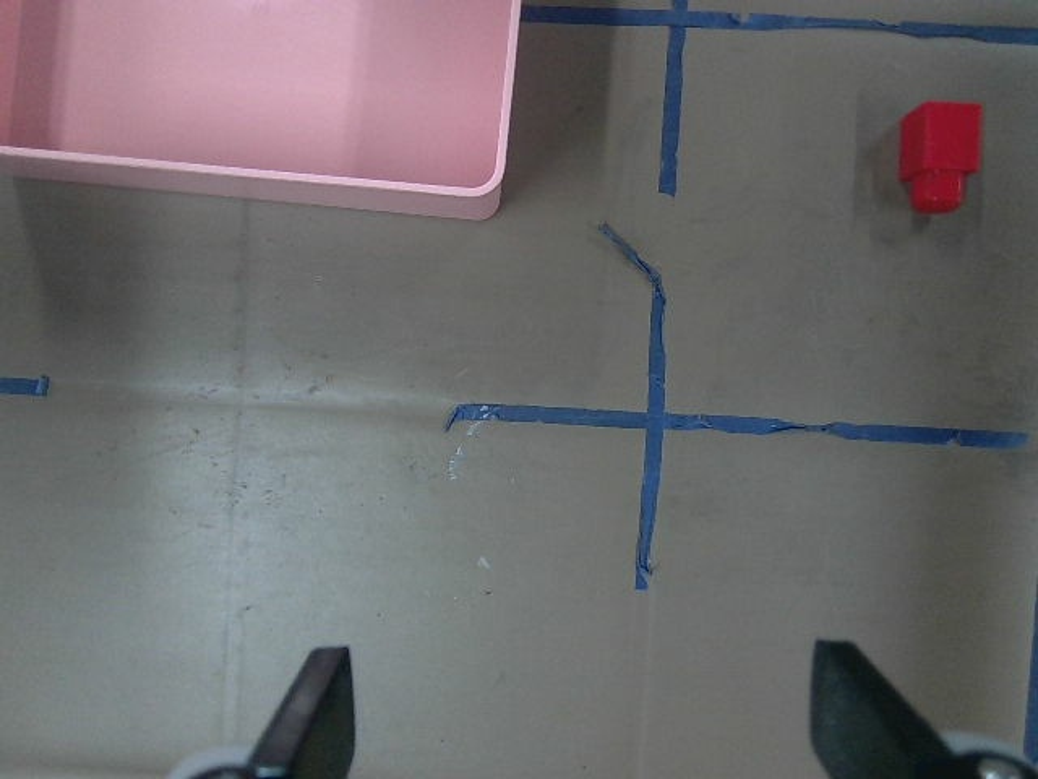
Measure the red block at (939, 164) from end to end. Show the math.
Real size ≈ 5.9 cm
Edges: (938, 213), (942, 103)
Apparent size = √((942 - 938)² + (213 - 103)²) = 110 px
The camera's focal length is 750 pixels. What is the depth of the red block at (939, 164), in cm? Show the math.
Distance = focal length · real size / apparent size = 750 · 5.9 / 110 = 40.2 cm
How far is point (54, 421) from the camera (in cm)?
46.2
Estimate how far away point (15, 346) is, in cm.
46.2
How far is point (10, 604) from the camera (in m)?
0.47
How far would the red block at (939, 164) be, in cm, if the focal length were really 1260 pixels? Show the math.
Distance = focal length · real size / apparent size = 1260 · 5.9 / 110 = 67.6 cm
